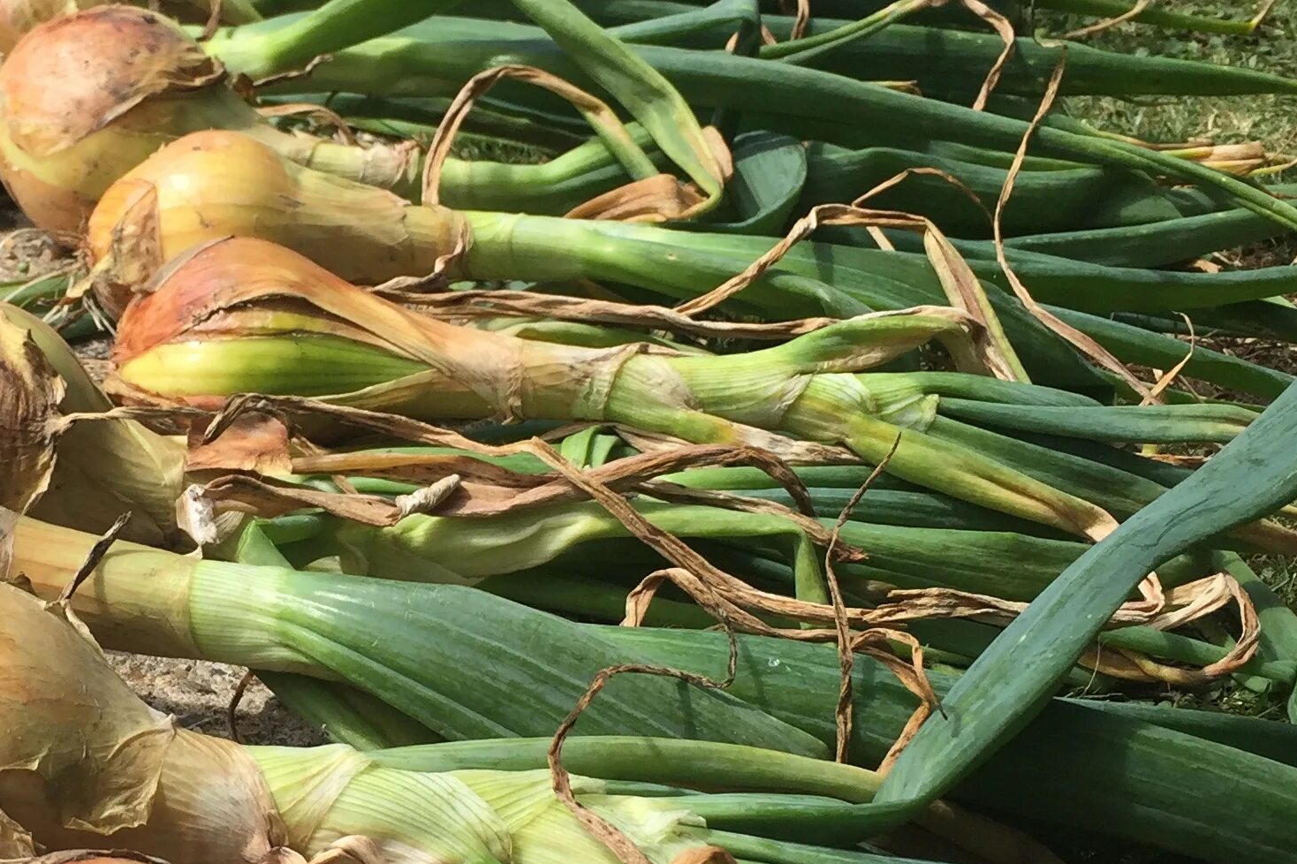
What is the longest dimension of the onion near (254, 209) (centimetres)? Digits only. 12.6
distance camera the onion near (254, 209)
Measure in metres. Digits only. 0.790
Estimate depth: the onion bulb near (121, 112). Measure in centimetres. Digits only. 82.8
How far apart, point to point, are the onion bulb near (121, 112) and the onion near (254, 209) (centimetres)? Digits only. 7.2
